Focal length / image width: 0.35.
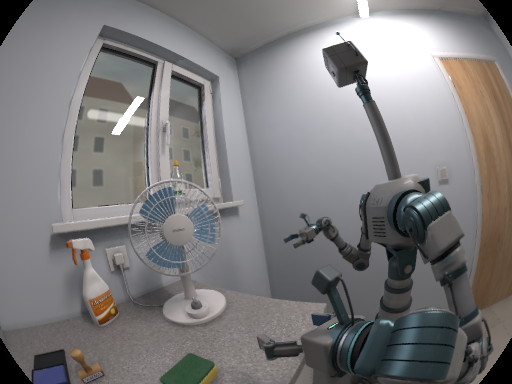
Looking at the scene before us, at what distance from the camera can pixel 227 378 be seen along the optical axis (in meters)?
0.187

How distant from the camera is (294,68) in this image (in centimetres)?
112.3

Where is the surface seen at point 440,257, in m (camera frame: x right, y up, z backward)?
(0.357, -0.127, -0.191)

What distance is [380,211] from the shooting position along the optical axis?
0.434m

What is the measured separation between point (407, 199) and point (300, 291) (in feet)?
3.738

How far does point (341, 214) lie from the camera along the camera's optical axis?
1029 mm

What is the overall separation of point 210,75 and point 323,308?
1.504 meters

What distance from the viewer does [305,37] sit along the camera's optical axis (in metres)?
1.038

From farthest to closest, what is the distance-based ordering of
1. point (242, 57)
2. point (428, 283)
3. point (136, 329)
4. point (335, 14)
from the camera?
point (242, 57) → point (335, 14) → point (428, 283) → point (136, 329)

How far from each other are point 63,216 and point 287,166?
4.192 feet

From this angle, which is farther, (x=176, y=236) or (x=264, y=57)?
(x=264, y=57)

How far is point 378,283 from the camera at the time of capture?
2.890 ft

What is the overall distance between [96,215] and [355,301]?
157.3 cm

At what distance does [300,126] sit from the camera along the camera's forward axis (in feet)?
3.749

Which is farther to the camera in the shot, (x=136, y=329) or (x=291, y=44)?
(x=291, y=44)

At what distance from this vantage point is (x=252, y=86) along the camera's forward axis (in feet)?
4.351

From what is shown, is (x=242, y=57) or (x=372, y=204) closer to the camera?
(x=372, y=204)

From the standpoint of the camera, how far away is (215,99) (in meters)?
1.175

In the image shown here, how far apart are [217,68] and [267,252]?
1.514 m

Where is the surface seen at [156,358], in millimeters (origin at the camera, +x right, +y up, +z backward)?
(-214, -358, -216)

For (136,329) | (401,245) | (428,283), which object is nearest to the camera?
(136,329)

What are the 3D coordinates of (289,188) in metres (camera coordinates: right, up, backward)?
(0.231, 0.024, -1.210)

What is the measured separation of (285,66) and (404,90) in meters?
0.915
